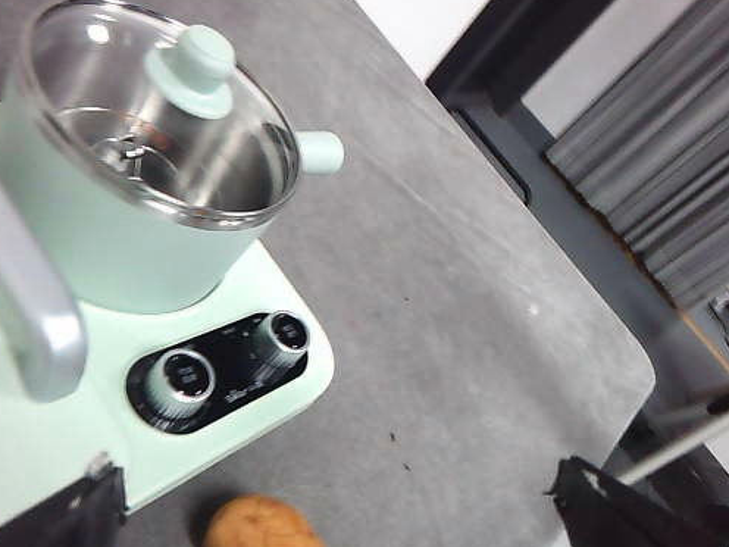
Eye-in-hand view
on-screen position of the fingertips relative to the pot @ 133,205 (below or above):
below
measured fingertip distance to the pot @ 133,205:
23.5 centimeters
